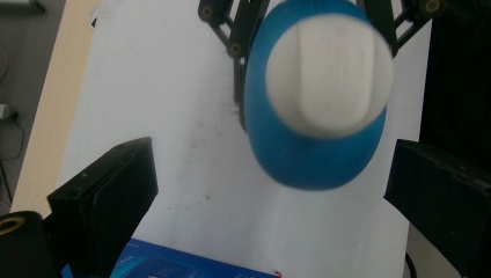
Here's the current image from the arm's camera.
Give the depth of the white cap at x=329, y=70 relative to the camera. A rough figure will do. Approx. 6 centimeters.
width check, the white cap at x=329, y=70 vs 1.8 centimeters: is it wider Yes.
